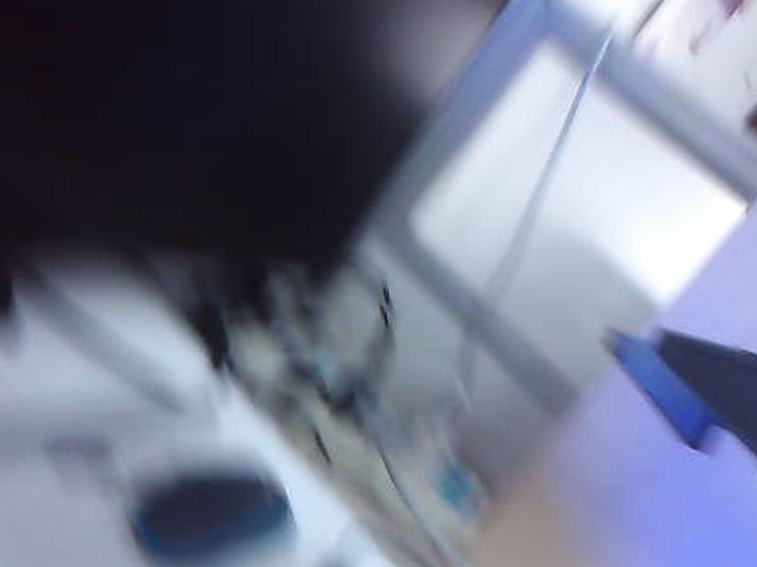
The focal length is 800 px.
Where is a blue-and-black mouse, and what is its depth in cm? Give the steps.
Position in the image: (210, 516)
Edge pixels: (136, 537), (280, 486)
Size in pixels = √((280 − 136)² + (537 − 486)²) = 153 px
Physical size ≈ 8.2 cm
Distance = focal length × physical size / size in pixels = 800 × 8.2 / 153 = 42.9 cm
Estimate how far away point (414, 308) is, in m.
0.84
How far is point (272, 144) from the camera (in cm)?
48.7
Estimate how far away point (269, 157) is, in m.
0.49
